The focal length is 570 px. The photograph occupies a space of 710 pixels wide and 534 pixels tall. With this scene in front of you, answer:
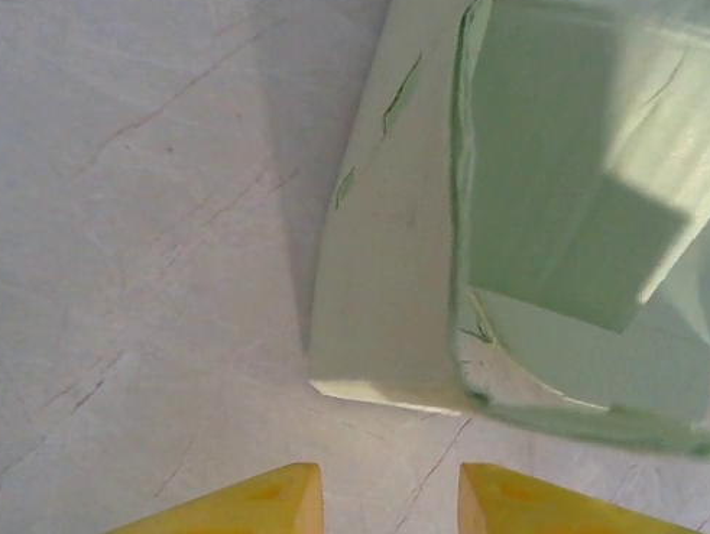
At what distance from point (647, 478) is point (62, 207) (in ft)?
0.597

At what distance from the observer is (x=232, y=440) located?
14.0cm

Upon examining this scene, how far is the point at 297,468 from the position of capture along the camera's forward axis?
0.086 meters

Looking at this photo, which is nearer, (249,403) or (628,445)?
(249,403)

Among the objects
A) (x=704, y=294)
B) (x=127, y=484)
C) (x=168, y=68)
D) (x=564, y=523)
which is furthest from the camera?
(x=704, y=294)

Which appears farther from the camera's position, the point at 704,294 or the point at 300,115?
the point at 704,294

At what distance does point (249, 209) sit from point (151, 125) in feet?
0.109

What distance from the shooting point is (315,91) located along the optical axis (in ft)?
0.549

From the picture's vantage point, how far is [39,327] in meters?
0.135

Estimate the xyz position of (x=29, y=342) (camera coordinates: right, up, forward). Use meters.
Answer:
(-0.075, -0.017, 0.134)

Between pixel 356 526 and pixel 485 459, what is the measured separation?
4.0 centimetres

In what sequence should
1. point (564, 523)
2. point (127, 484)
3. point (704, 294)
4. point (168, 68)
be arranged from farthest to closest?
point (704, 294) → point (168, 68) → point (127, 484) → point (564, 523)

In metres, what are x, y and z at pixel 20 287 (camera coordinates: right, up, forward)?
(-0.078, -0.005, 0.136)

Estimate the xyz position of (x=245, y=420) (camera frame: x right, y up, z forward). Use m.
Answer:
(-0.027, -0.038, 0.142)

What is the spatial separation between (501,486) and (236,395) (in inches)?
3.22

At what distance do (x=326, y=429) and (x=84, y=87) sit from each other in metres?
0.108

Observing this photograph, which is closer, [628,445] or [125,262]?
[125,262]

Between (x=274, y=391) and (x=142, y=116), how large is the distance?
8.0 cm

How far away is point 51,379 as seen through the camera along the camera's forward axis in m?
0.133

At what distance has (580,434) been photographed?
16.2cm

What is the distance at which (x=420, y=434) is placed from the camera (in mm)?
153

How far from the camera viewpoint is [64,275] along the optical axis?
13.9 centimetres

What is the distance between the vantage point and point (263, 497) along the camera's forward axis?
0.078m
